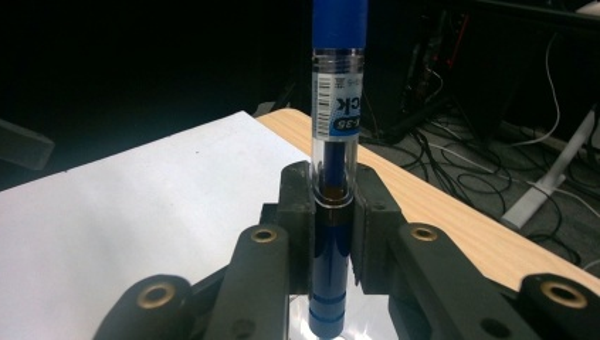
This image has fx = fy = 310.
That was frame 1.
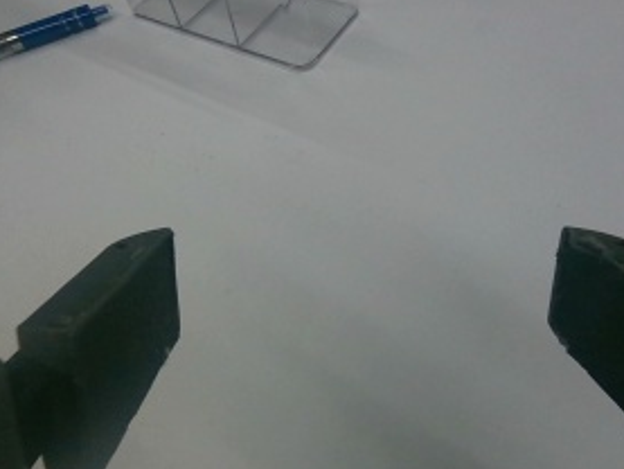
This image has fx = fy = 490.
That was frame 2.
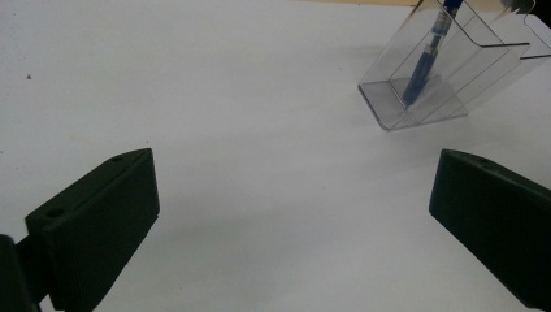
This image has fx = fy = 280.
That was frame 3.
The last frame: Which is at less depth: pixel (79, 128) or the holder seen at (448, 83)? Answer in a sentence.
Of pixel (79, 128) and the holder seen at (448, 83), the lower depth value goes to pixel (79, 128).
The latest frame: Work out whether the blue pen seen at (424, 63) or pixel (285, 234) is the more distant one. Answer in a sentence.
Between the blue pen seen at (424, 63) and pixel (285, 234), the one lying at greater depth is the blue pen seen at (424, 63).
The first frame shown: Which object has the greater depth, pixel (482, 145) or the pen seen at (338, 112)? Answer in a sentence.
Of the two, pixel (482, 145) and the pen seen at (338, 112), the farther is pixel (482, 145).
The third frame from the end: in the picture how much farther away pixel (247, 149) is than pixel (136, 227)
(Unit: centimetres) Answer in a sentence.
How much farther pixel (247, 149) is than pixel (136, 227) from the camera: 10.9 centimeters.
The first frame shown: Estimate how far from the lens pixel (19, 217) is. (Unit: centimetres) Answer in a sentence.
The camera is separated from pixel (19, 217) by 29.4 centimeters.
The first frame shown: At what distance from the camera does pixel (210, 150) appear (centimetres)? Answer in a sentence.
The estimated depth of pixel (210, 150) from the camera is 39.4 centimeters.
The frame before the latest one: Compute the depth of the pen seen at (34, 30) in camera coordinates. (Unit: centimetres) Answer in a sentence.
The distance from the camera to the pen seen at (34, 30) is 27.6 centimeters.
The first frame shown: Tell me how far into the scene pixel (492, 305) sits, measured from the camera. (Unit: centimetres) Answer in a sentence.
The range from the camera to pixel (492, 305) is 5.1 centimeters.
